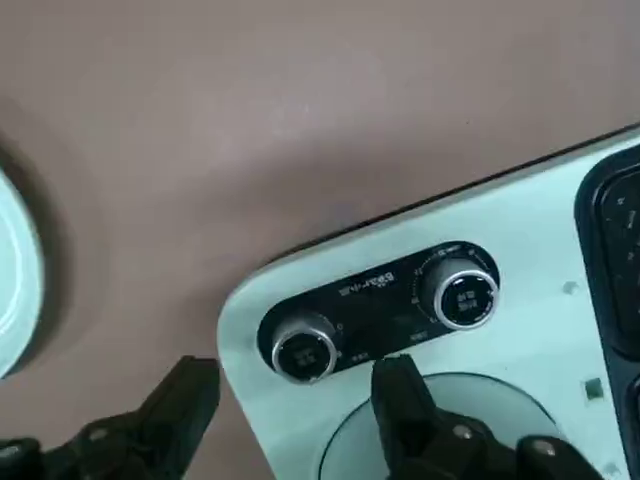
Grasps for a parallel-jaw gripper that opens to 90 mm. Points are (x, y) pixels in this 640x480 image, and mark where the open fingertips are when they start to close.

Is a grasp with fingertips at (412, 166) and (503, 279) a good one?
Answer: No

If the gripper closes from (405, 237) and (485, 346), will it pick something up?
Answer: Yes

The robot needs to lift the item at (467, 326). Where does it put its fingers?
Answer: [[412, 328], [493, 250]]

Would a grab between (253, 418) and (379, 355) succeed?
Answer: No

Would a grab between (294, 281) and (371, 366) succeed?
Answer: No

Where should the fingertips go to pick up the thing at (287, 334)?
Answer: [[253, 340], [358, 342]]

